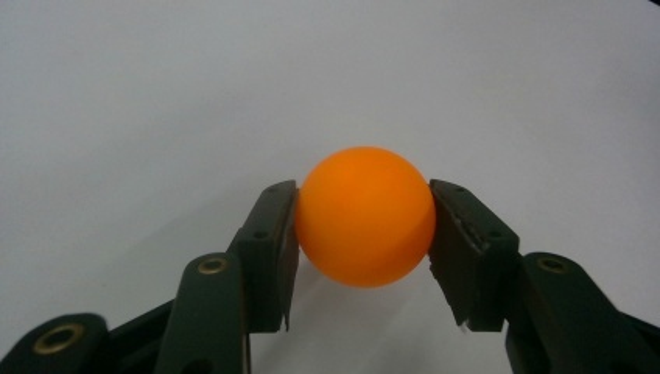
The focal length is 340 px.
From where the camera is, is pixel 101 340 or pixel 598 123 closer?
pixel 101 340

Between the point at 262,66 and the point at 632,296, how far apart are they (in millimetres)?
216

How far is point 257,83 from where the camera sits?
183 millimetres

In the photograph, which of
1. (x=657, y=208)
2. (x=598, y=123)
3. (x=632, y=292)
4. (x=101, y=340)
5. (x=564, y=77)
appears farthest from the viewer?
(x=564, y=77)

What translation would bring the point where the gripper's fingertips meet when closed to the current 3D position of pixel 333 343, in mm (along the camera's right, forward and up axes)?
(-8, 10, -50)

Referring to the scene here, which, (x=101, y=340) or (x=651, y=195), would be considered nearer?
(x=101, y=340)

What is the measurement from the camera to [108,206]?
135mm

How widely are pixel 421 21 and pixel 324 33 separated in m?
0.077

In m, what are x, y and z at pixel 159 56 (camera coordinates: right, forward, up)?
(-0.092, 0.181, 0.070)

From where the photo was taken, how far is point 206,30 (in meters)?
0.198

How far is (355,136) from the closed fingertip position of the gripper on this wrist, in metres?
0.071

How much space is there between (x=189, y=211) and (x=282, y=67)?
0.324 feet

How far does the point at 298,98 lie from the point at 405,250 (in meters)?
0.129

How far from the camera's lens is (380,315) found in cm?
13.1

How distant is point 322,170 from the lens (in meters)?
0.079

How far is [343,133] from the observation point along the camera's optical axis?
175 mm

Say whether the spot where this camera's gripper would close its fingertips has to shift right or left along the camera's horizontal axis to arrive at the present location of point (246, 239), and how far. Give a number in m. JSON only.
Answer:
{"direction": "left", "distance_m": 0.026}

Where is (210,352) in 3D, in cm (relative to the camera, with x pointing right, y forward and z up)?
(-1.7, 4.7, -2.3)

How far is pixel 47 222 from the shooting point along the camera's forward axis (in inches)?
5.06

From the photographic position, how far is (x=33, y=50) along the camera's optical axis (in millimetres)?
169

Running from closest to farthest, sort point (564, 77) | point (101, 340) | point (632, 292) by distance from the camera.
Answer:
point (101, 340), point (632, 292), point (564, 77)

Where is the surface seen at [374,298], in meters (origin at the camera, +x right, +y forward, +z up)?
(0.018, 0.134, -0.044)

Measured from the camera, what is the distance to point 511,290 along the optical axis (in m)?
0.067

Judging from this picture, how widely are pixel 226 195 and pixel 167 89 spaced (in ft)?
0.228

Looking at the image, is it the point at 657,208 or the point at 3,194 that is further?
the point at 657,208

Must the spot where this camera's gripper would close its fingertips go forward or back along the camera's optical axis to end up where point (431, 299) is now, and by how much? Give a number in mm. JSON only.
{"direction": "forward", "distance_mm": 24}

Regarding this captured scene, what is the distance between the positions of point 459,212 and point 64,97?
0.596 ft
